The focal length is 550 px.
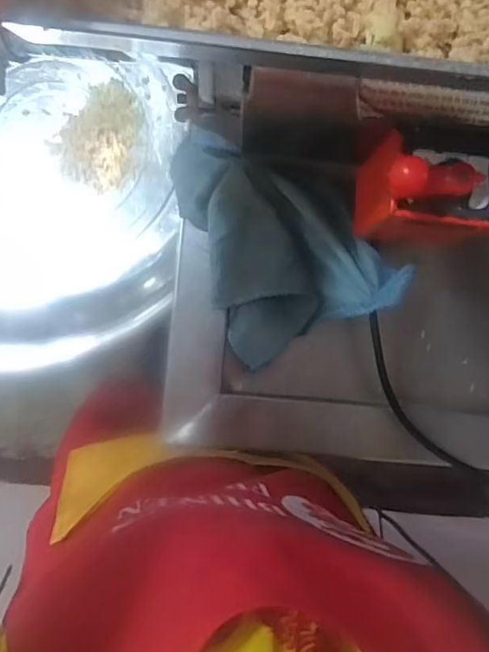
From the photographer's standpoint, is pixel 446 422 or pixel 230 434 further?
pixel 446 422

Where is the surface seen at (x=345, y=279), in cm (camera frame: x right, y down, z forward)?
(8.7, -4.1, 47.1)

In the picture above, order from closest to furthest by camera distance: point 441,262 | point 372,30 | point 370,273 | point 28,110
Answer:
point 372,30
point 370,273
point 441,262
point 28,110

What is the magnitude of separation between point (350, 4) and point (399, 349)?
0.587 m

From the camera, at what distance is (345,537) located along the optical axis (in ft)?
0.984

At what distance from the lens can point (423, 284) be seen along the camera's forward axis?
74.4 centimetres

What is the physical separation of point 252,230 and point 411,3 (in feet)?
0.784

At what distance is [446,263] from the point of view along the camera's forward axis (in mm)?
711

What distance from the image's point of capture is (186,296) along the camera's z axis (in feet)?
1.653

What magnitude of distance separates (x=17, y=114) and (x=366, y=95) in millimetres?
681

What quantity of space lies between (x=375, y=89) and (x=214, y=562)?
0.277 meters

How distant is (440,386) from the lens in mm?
753

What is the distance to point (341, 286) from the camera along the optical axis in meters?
0.472

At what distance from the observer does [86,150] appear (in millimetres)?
797

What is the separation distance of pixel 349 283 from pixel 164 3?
281 mm

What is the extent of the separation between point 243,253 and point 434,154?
18.4 cm

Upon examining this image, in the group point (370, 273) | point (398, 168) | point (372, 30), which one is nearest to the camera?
point (372, 30)

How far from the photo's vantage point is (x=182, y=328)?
50.8 centimetres

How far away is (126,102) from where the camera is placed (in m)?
0.832

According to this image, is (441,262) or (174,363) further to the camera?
(441,262)

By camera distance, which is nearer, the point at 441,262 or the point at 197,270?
the point at 197,270

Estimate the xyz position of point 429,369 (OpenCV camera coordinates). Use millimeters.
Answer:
(255, 58, 760)

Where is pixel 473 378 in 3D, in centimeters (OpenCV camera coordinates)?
(29.8, 6.8, 71.7)
